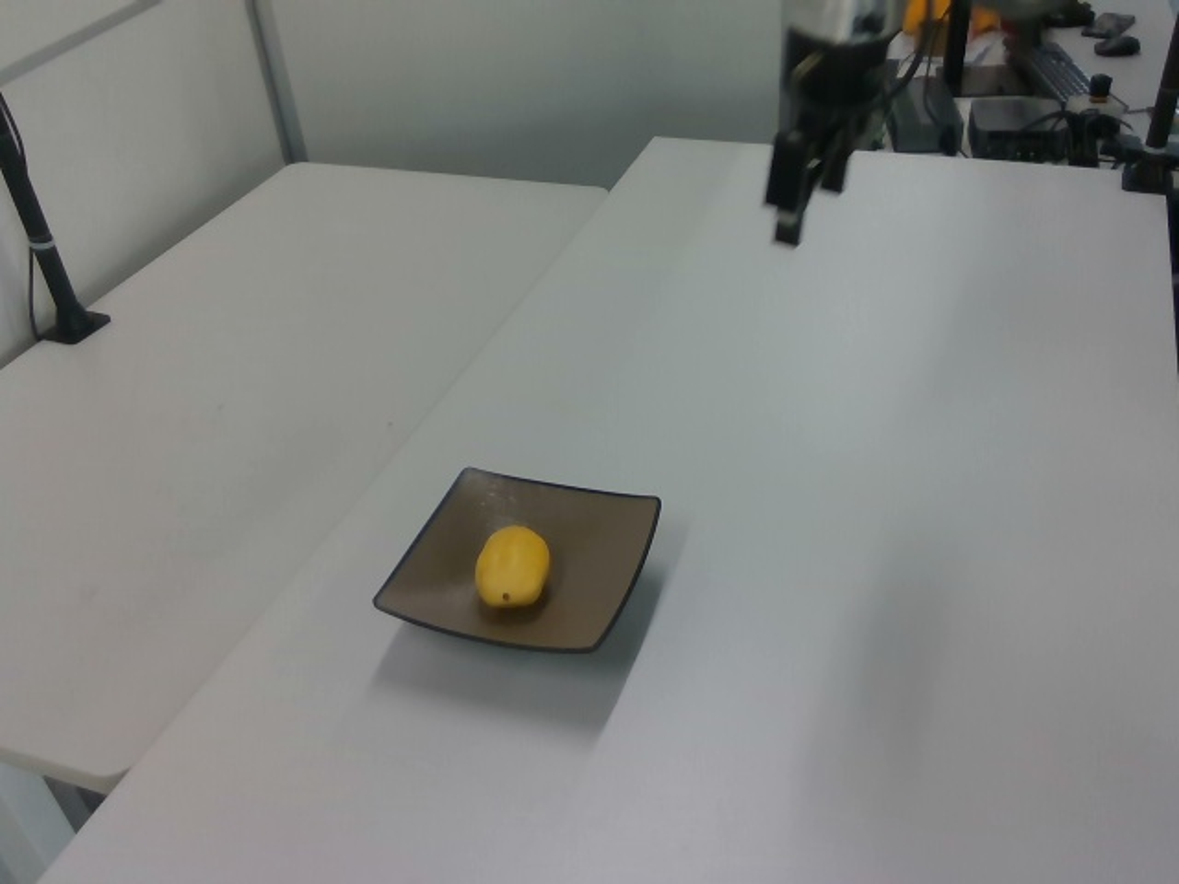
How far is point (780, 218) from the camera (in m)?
0.883
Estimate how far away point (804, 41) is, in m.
0.810
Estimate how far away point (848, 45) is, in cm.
81.3
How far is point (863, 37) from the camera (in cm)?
78.0
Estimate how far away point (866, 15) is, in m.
0.769
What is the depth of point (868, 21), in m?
0.770
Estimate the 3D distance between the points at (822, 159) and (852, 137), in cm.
5.7
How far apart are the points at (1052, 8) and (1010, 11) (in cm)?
2.5
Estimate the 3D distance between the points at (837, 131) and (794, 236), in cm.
8.7
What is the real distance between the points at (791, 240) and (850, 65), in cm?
14.6
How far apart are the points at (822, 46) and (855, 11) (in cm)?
5.0
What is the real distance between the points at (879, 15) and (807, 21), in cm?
4.9
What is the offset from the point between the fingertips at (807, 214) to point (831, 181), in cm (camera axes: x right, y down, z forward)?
2.4, -3.2, 1.9
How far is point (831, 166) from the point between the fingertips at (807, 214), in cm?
4.9
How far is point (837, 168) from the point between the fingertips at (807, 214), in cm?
4.9
